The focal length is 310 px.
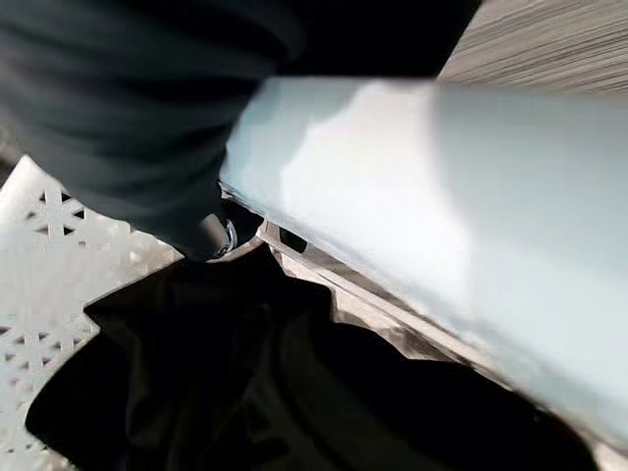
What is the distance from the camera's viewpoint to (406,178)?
0.217 feet

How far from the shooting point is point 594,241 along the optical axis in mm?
48

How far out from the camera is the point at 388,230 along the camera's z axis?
0.238 ft

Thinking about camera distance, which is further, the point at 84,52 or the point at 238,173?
the point at 238,173

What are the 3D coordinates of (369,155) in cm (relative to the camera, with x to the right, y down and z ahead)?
(1.6, -2.1, 6.9)

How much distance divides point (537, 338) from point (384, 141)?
5.0cm

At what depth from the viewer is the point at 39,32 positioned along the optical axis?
46mm

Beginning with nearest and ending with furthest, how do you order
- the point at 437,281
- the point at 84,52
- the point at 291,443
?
1. the point at 84,52
2. the point at 437,281
3. the point at 291,443

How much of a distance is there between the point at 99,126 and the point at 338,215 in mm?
55

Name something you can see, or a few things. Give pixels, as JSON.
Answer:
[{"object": "black garment", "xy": [294, 392]}]

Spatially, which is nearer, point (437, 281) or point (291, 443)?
point (437, 281)

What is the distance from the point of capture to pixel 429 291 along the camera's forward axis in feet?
0.237

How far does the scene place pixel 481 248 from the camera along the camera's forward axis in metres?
0.061

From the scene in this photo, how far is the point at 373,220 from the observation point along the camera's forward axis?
7.4cm

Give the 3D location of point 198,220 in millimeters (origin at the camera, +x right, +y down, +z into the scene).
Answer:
(-32, -10, 99)

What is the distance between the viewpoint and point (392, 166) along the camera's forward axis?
0.067 m

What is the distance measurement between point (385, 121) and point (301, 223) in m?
0.035
